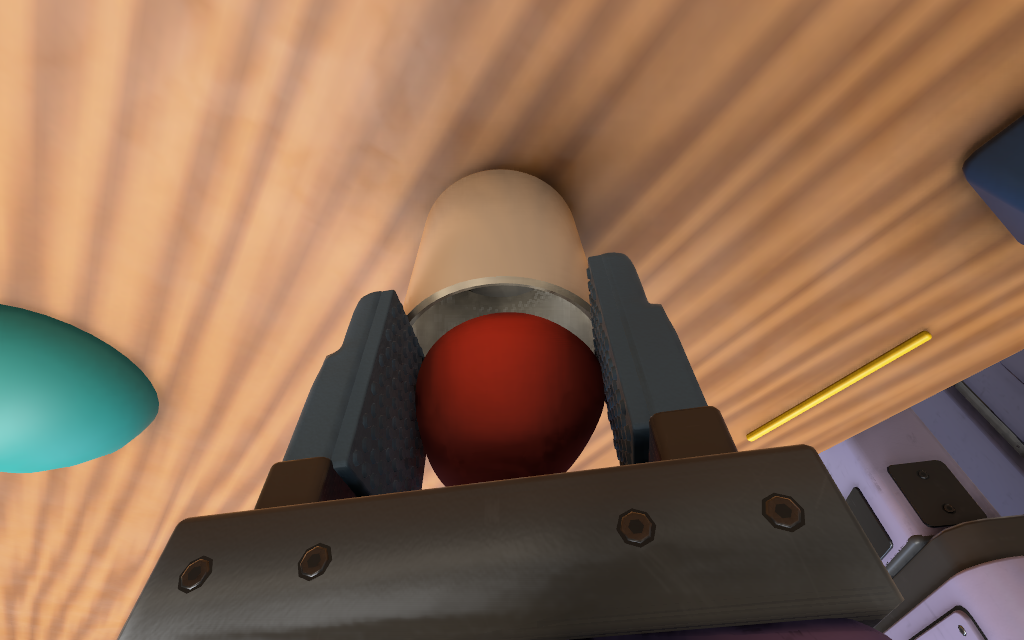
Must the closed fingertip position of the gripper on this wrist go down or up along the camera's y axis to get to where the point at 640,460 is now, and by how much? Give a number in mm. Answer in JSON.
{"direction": "down", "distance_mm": 24}

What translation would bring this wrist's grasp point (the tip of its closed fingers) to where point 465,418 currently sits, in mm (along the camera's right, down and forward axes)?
(-8, 21, -28)

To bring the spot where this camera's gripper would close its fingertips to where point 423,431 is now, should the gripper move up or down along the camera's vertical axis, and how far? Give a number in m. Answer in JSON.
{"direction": "down", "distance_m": 0.026}

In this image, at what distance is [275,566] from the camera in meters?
0.063

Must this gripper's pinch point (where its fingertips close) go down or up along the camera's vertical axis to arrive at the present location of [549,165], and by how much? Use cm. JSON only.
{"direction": "up", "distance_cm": 6.2}

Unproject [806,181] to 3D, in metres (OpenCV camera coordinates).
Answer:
(0.119, -0.056, 0.187)

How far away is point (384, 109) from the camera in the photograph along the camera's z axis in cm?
16.4

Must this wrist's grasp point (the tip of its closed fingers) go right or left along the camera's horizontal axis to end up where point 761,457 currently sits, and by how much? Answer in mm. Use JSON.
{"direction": "right", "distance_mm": 36}

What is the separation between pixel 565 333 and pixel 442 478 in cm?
4.7

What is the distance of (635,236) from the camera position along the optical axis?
20.2 cm

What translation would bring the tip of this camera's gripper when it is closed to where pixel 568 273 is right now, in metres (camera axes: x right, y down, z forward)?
(0.019, -0.015, 0.002)

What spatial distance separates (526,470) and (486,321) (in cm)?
3.7

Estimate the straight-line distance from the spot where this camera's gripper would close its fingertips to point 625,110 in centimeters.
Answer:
9.5

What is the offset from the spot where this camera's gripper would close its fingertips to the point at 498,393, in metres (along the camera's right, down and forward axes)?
(-0.001, 0.015, -0.028)

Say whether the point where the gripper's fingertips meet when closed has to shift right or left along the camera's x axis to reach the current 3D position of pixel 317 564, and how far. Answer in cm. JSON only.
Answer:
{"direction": "left", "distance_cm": 2.4}

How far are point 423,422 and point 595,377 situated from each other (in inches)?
1.73

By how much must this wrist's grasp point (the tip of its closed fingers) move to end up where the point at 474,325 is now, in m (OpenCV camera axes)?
(-0.007, 0.000, -0.015)

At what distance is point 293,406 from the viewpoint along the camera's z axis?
273 millimetres

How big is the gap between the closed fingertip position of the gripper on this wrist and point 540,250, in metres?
0.025

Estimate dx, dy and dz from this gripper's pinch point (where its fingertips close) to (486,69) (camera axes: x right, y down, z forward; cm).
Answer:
(-0.6, -8.6, 2.5)
